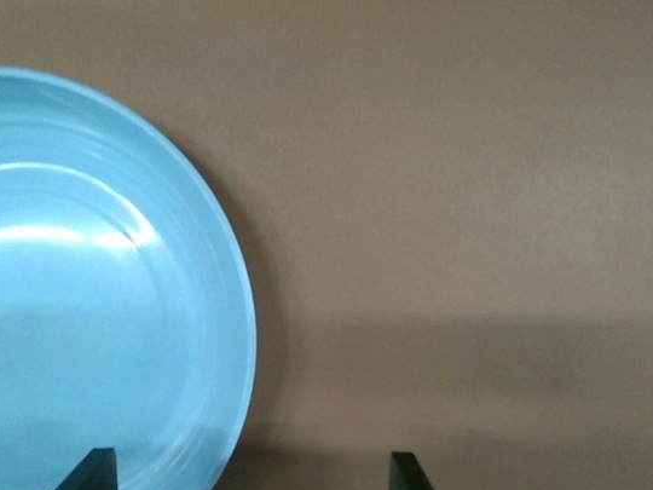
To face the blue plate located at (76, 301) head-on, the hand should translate 8 centimetres to the left and 5 centimetres up.
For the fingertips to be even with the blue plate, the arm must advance 3 centimetres.
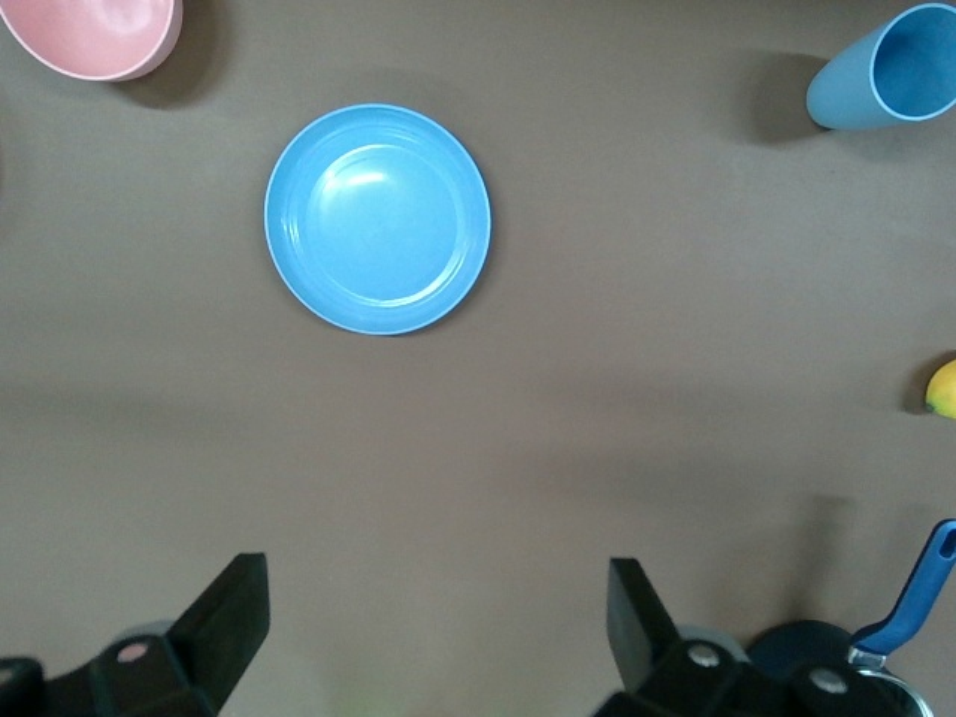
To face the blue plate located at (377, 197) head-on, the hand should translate 8 centimetres to the left and 16 centimetres up.
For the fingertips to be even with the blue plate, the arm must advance 38 centimetres.
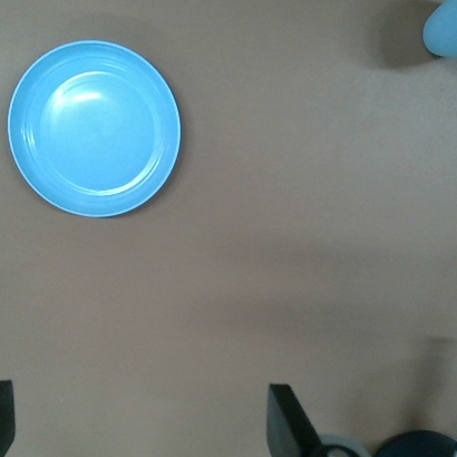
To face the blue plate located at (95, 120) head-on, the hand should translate 8 centimetres to the left and 16 centimetres up.
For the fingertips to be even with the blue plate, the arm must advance 37 centimetres.
